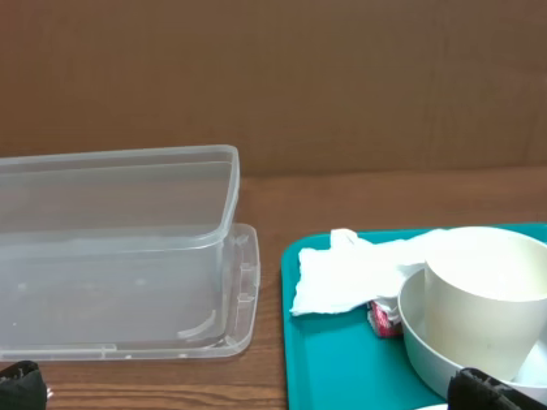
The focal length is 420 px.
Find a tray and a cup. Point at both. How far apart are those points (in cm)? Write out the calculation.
Tray: at (356, 385), depth ≈ 28.8 cm
Cup: at (498, 277), depth ≈ 26.6 cm
Offset in the image plane ≈ 11.4 cm
Depth offset = 28.8 - 26.6 = 2.2 cm
Total distance = √(offset in the image plane² + depth offset²) = √(11.4² + 2.2²) = 11.6 cm
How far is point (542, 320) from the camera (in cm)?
23.0
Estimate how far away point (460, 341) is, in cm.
24.6
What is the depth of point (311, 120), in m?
0.58
